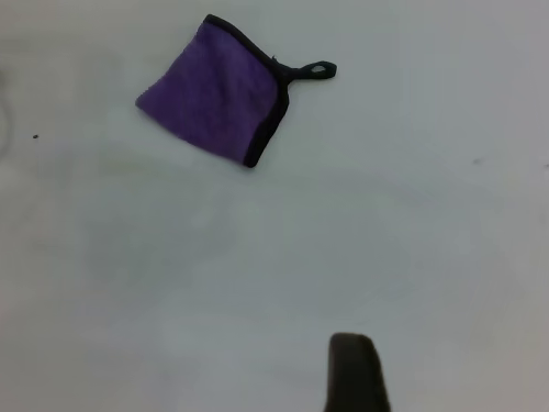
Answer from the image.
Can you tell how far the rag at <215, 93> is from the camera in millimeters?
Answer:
587 mm
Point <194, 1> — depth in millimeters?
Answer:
643 mm
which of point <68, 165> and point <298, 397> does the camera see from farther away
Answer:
point <68, 165>
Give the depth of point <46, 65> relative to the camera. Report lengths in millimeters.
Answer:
594 mm
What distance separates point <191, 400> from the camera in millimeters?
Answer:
458 mm
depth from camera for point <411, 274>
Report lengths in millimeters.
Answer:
514 mm
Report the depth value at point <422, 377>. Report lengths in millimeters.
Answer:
476 mm
